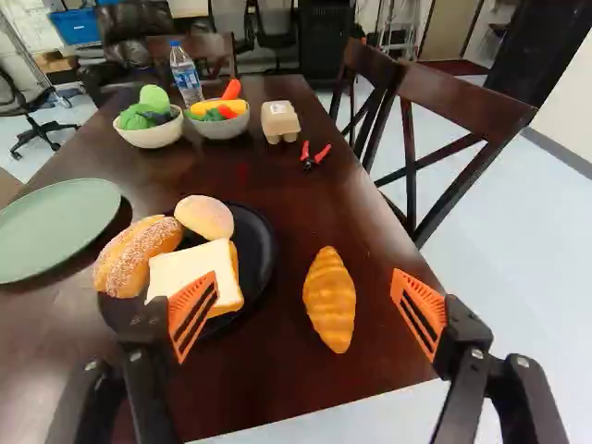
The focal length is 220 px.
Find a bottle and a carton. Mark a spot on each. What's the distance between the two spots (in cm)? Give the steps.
Bottle: at (185, 76), depth ≈ 61.4 cm
Carton: at (278, 120), depth ≈ 56.2 cm
Gap in the image plane ≈ 31.2 cm
Depth gap = 61.4 − 56.2 = 5.2 cm
Total distance = √(gap in the image plane² + depth gap²) = √(31.2² + 5.2²) = 31.6 cm
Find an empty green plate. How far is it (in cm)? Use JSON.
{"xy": [57, 228], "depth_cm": 39.3}
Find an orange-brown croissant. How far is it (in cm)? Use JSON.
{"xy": [329, 299], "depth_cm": 26.9}
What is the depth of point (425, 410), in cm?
76.8
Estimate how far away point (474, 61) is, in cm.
421.1
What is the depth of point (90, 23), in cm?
221.4
